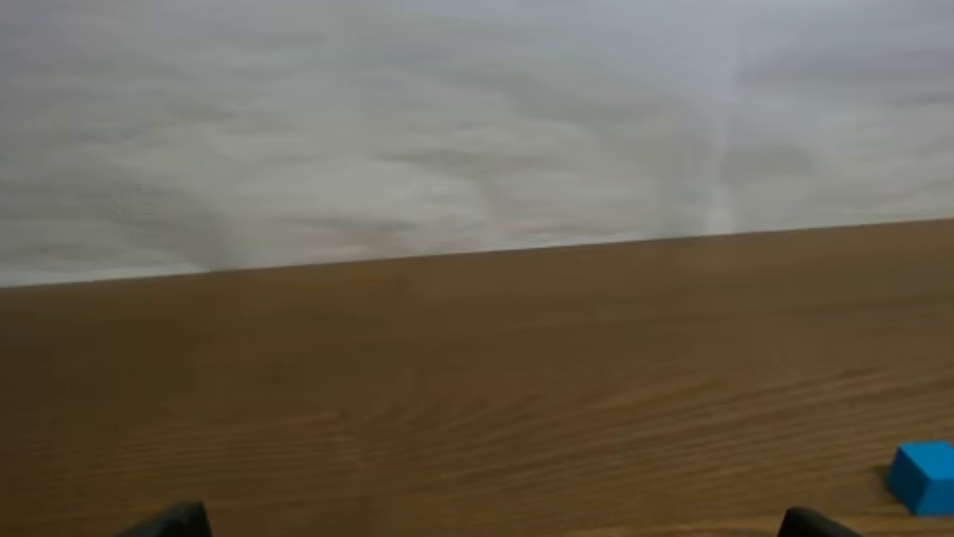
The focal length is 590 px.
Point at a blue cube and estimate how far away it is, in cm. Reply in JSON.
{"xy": [935, 478], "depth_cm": 29.4}
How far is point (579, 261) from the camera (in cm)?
60.7
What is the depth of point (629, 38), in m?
0.543
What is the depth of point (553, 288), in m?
0.559
